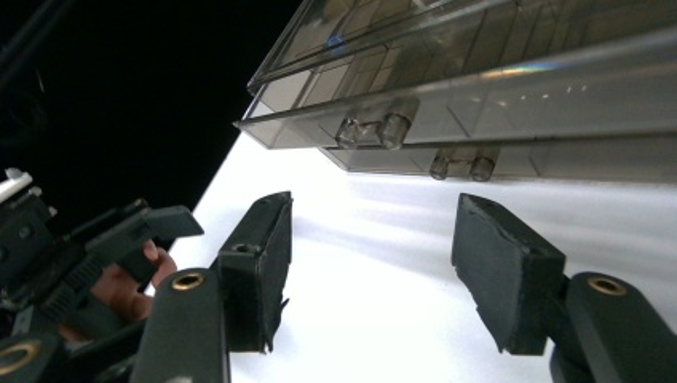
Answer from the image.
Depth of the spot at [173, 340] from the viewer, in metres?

0.053 m.

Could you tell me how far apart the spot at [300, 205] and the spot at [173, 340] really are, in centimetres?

26.4 cm.

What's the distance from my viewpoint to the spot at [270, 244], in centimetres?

7.7 cm.

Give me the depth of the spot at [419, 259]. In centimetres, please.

20.4 cm.

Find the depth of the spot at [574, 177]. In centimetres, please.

16.1 cm.

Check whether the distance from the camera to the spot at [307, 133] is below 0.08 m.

No.

